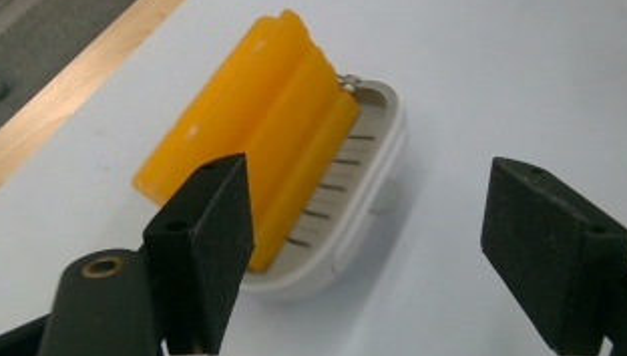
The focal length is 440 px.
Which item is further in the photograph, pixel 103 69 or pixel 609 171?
pixel 103 69

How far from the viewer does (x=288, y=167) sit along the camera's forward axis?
0.214m

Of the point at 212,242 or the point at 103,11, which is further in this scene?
the point at 103,11

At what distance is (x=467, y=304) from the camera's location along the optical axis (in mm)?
223

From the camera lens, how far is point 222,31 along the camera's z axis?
34.6cm

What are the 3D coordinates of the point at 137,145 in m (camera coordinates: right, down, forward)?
(-0.117, -0.021, 0.300)

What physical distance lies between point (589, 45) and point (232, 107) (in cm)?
25.4

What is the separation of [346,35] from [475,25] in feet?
0.306

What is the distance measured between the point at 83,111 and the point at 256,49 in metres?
0.183

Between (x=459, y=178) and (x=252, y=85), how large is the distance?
0.444 ft

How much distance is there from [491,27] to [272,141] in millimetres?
203

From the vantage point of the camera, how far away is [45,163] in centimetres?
30.2

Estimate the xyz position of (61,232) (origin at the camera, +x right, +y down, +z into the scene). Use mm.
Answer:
(-154, 34, 274)

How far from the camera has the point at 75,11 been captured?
142.7 centimetres

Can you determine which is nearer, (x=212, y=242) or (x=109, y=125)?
(x=212, y=242)

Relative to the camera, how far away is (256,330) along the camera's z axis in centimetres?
23.1

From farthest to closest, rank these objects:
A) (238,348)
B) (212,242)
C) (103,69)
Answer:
1. (103,69)
2. (238,348)
3. (212,242)

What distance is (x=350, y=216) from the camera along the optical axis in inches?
8.28

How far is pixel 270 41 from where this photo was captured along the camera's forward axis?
20.3 centimetres

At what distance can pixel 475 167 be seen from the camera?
10.22 inches

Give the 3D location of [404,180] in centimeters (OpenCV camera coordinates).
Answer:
(5.6, 0.1, 26.2)

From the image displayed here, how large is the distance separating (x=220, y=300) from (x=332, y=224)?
0.413 ft

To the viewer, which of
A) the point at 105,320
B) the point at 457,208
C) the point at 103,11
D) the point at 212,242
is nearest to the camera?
the point at 105,320
